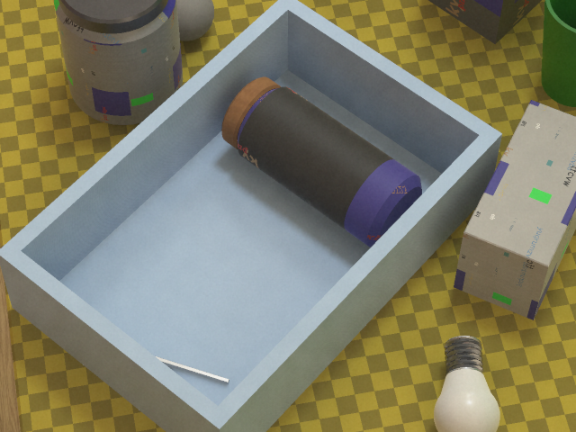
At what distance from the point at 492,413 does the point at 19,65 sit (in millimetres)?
471

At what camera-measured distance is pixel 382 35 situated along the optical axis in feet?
4.115

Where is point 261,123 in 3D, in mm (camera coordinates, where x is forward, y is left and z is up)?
(1133, 19, 66)

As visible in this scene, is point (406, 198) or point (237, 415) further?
point (406, 198)

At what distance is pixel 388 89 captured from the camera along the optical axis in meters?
1.150

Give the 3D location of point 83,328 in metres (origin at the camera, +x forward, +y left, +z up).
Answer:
(1.037, 0.135, -0.074)

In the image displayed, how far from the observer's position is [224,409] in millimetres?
993

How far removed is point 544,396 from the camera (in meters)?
1.082

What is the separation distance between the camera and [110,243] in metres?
1.144

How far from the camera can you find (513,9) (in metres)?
1.234

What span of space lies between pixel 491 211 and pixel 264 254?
172mm

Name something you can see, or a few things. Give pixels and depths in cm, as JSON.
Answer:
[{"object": "bulb", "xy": [465, 391], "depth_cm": 103.7}, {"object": "box", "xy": [523, 215], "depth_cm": 107.3}]

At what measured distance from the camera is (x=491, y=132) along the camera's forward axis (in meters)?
1.110

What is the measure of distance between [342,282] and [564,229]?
0.157m

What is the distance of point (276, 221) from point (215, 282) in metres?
0.067

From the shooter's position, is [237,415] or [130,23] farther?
[130,23]

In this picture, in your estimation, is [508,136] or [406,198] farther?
[508,136]

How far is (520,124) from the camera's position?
111.5 cm
